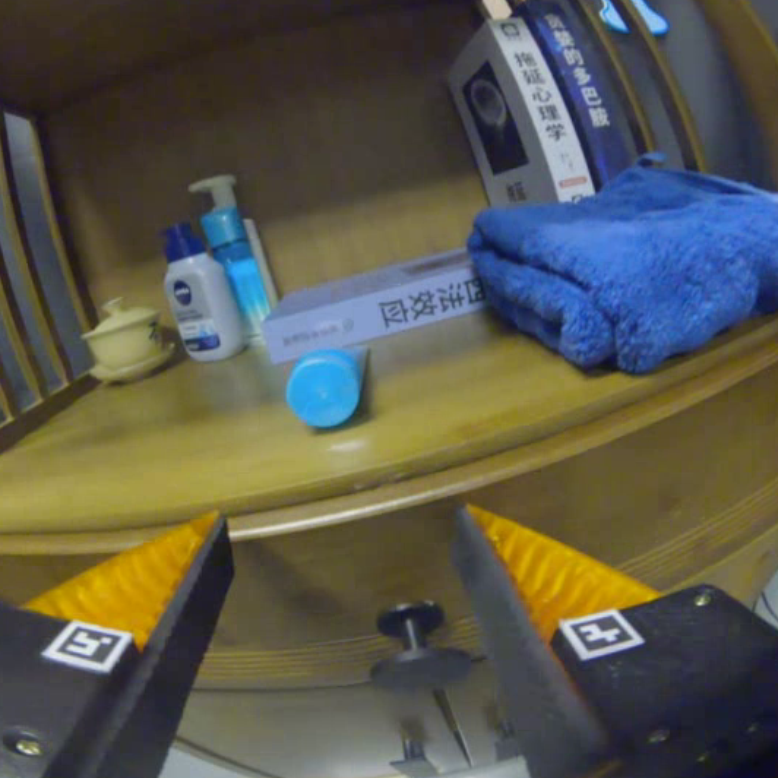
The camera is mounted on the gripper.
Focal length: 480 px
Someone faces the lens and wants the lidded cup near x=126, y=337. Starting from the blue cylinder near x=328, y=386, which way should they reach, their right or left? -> right
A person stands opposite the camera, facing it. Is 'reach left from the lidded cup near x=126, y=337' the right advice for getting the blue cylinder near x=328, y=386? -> yes
